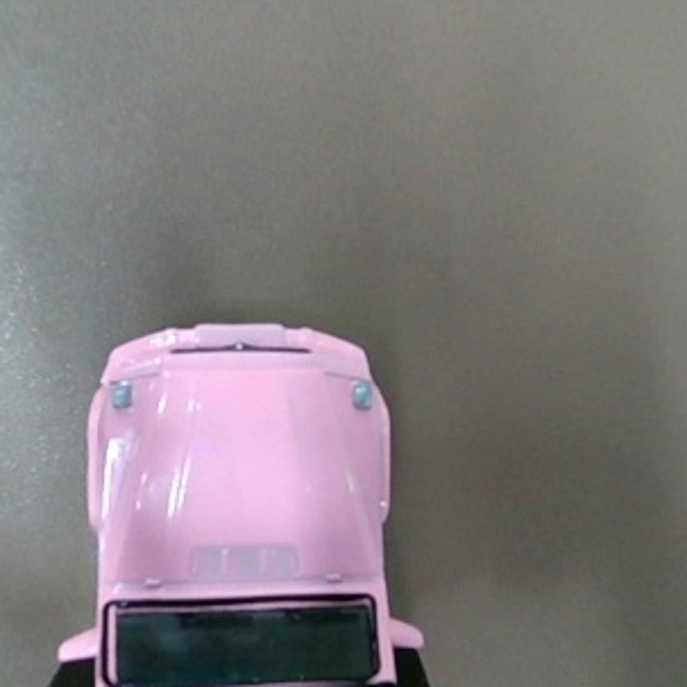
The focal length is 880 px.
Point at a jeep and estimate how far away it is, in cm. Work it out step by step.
Location: (243, 486)
Edge pixels: (90, 515), (389, 498)
Span in the image = sqrt((389 - 90)^2 + (515 - 498)^2) = 299 px
True span: about 5.0 cm
Depth = focal length * true span / span in the image = 880 * 5.0 / 299 = 14.7 cm
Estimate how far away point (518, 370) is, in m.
0.191
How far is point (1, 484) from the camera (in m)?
0.178
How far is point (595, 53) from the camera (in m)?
0.191
